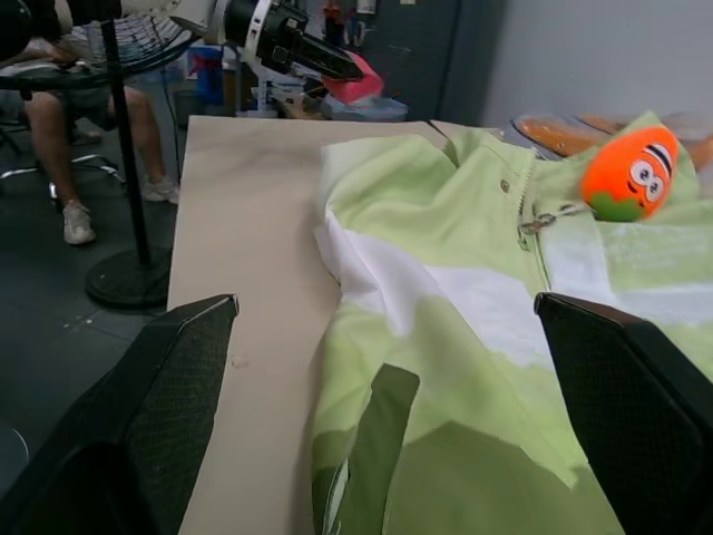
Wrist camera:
Q: Depth to the surface at (x=451, y=264), please.
A: About 0.300 m
Q: Depth to the surface at (x=393, y=268), please.
A: About 0.254 m
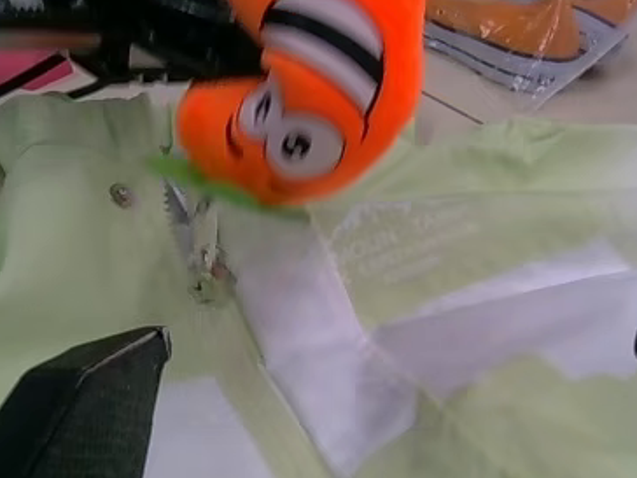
Q: Depth to the surface at (x=275, y=468), please.
A: About 0.199 m
Q: Depth to the surface at (x=506, y=209), please.
A: About 0.324 m
